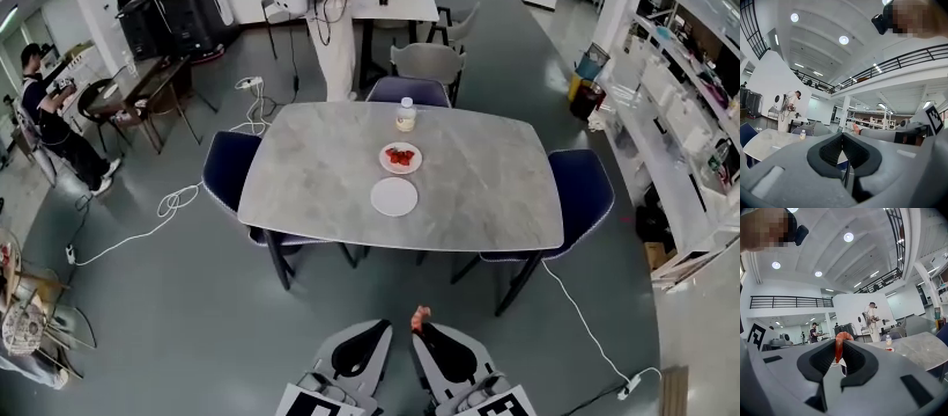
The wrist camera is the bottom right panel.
How far off is the surface at (891, 290) from whoever took this picture? Reply in plain English. Around 3.55 m.
Tell me how far into the scene the surface at (808, 294) sits, measured from the camera. Reply in plain English. The camera is 4.30 m from the surface at (808, 294).
For this photo, is the surface at (892, 284) or the surface at (886, 270) closer to the camera? Reply in plain English. The surface at (892, 284) sits closer.
Is it the surface at (835, 327) or the surface at (874, 269) that's farther from the camera? Reply in plain English. Farther: the surface at (874, 269)
From the camera, how far is the surface at (874, 318)? Reply in plain English. Around 1.74 m.
how far is the surface at (891, 290) from the surface at (874, 318) in real life
Reply in plain English. Best guess: 3.46 m.
